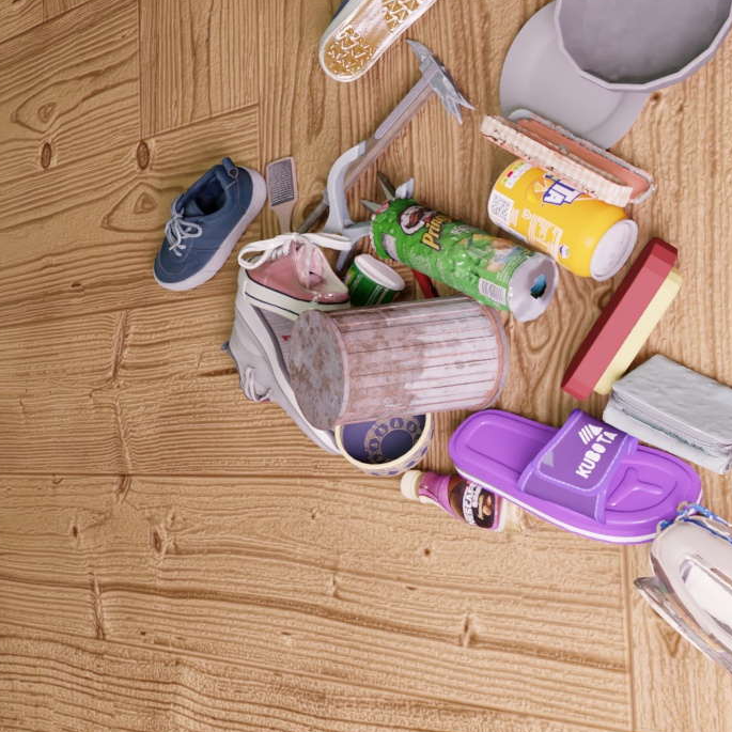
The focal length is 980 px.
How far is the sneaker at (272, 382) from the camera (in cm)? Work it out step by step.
Edges: (237, 293), (338, 453)
Physical size across the line of sight ≈ 23.7 cm
Apparent size = sqrt((338 - 237)^2 + (453 - 293)^2) = 189 px
Distance from the camera = focal length * physical size / apparent size = 980 * 23.7 / 189 = 122.9 cm
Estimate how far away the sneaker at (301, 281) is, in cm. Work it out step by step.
Edges: (239, 290), (347, 290)
Physical size across the line of sight ≈ 12.7 cm
Apparent size = 347 - 239 = 108 px
Distance from the camera = focal length * physical size / apparent size = 980 * 12.7 / 108 = 115.2 cm
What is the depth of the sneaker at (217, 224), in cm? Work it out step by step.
Edges: (245, 166), (161, 286)
Physical size across the line of sight ≈ 19.7 cm
Apparent size = sqrt((245 - 161)^2 + (286 - 166)^2) = 146 px
Distance from the camera = focal length * physical size / apparent size = 980 * 19.7 / 146 = 132.2 cm
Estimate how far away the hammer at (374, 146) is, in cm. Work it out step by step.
Edges: (419, 40), (308, 232)
Physical size across the line of sight ≈ 26.9 cm
Apparent size = sqrt((419 - 308)^2 + (232 - 40)^2) = 222 px
Distance from the camera = focal length * physical size / apparent size = 980 * 26.9 / 222 = 118.7 cm
